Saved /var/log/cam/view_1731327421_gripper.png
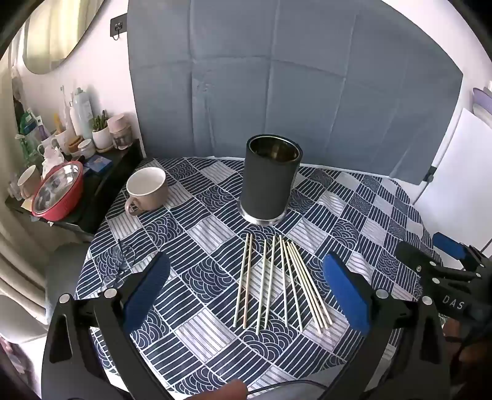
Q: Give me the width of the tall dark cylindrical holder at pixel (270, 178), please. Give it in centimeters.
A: 9.7
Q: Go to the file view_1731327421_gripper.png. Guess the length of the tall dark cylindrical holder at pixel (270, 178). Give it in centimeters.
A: 19.7
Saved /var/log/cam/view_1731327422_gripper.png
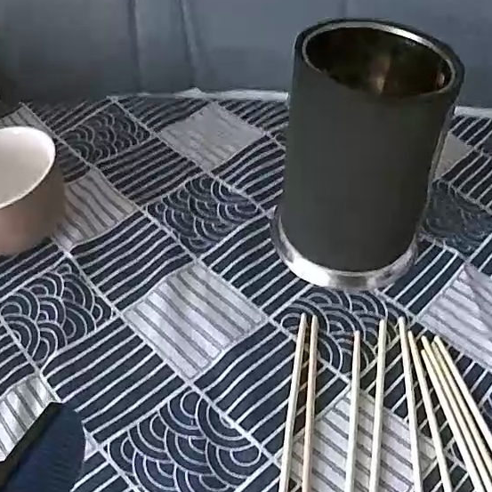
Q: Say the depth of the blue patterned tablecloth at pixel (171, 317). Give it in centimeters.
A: 37.9
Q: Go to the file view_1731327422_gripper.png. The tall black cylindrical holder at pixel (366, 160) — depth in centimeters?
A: 32.9
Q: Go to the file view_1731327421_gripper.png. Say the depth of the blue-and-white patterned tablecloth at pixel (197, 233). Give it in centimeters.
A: 38.8
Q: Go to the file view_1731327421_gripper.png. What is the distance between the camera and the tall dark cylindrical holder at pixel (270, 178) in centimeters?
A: 33.8
